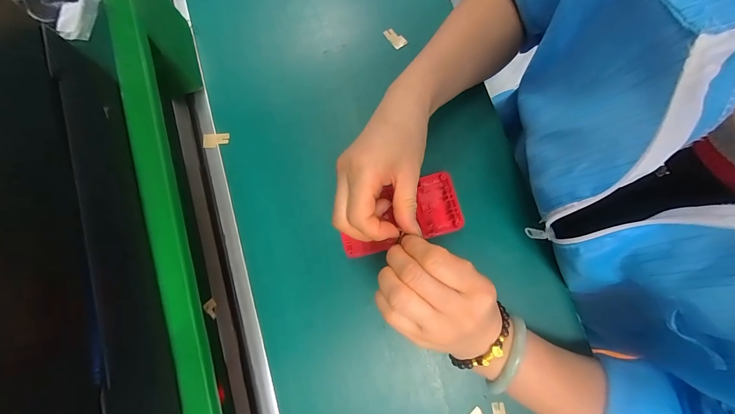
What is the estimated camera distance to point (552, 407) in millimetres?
246

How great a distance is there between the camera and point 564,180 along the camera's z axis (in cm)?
22.8

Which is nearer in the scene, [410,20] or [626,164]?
[626,164]

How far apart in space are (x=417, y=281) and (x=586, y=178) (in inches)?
5.27

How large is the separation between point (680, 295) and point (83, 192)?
1.334 ft

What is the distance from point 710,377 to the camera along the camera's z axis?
0.724 ft

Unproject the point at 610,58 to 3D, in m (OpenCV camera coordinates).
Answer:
(0.167, -0.102, 0.217)

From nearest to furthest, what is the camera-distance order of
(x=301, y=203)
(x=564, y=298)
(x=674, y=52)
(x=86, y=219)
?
(x=674, y=52) → (x=86, y=219) → (x=564, y=298) → (x=301, y=203)

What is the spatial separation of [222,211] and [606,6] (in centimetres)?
36.5

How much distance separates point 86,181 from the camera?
0.704ft

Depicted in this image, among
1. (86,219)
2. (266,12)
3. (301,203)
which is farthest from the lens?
(301,203)

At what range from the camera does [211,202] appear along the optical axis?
0.342m

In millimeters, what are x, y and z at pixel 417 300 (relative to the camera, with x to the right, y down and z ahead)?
(32, 61, 204)

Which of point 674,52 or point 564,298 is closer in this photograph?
point 674,52

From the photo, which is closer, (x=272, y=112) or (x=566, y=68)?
(x=566, y=68)

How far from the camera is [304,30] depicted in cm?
46.3

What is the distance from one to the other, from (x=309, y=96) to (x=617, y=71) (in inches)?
17.06

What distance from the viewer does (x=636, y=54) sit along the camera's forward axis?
0.666ft

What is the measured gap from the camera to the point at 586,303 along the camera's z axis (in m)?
0.344

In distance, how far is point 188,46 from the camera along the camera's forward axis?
337 millimetres

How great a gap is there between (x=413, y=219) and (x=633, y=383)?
221mm

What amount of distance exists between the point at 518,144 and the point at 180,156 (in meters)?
0.396

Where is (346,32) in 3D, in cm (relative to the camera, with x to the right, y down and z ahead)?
(-3.1, -25.9, 47.0)
